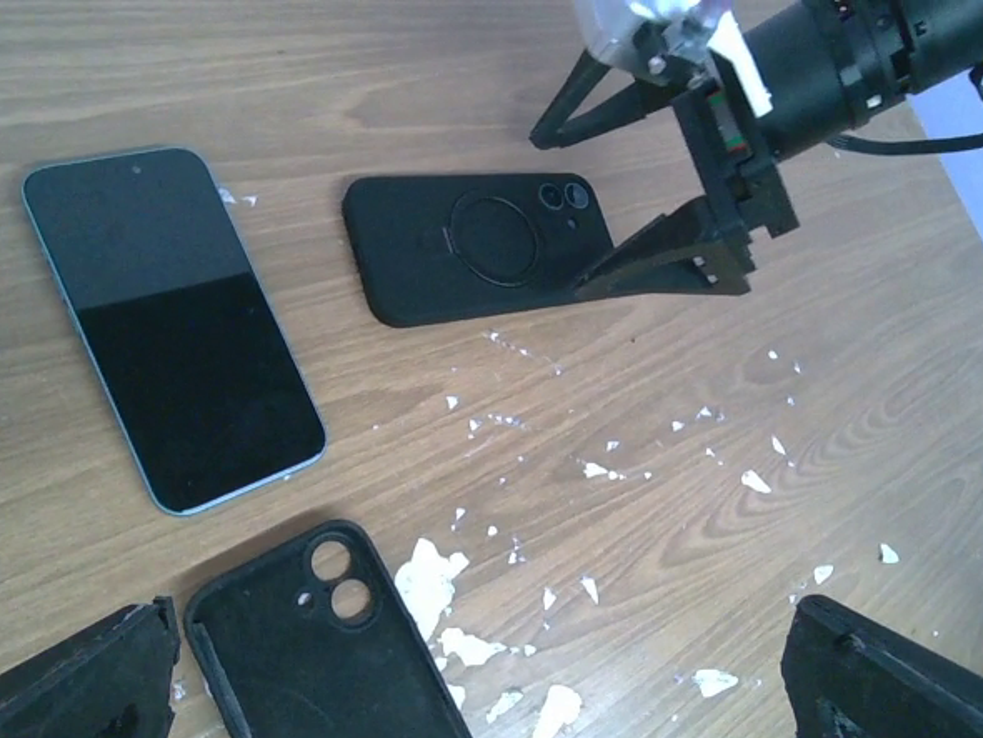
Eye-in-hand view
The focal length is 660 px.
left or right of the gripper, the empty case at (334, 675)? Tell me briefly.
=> Left, no doubt.
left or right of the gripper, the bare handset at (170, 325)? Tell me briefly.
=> Left, no doubt.
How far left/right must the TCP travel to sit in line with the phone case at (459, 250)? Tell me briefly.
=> Should be 0.8 cm to the left.
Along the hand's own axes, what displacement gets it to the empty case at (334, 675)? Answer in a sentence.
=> Move 5.4 cm to the left, 13.1 cm down and 11.2 cm forward.
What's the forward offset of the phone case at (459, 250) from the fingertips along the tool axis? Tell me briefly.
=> Something like 25.3 cm.
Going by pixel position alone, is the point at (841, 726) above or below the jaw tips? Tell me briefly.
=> The point at (841, 726) appears below the jaw tips in the frame.
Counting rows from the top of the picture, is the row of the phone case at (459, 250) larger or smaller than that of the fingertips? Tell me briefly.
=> The row number is smaller for the phone case at (459, 250).
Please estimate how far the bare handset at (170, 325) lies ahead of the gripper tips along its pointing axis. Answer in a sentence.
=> It's 17.5 cm.
